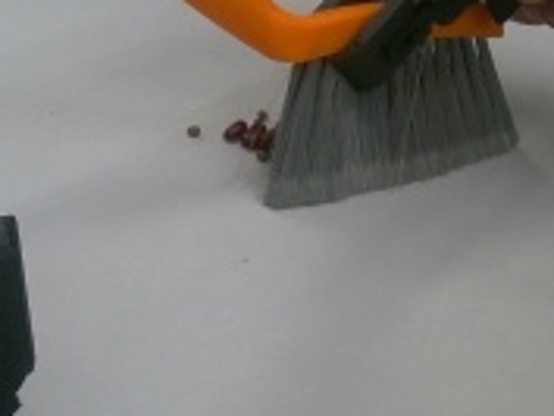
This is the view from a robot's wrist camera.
**What's the depth of the brush at (380, 86) in this frame?**
approx. 29.6 cm

**Tell me: the spot at (198, 361) or the spot at (364, 236), which is nearer the camera?**
the spot at (198, 361)

**What's the distance from my viewpoint to the spot at (173, 139)?**
approx. 30.7 cm

**Which is nearest the camera out of the spot at (79, 348) and the spot at (211, 164)?**
the spot at (79, 348)

**Estimate the distance that separates the spot at (230, 23) and the brush at (380, 86).**
approx. 7.8 cm

**Give me the range from the camera to the spot at (179, 145).**
approx. 30.4 cm

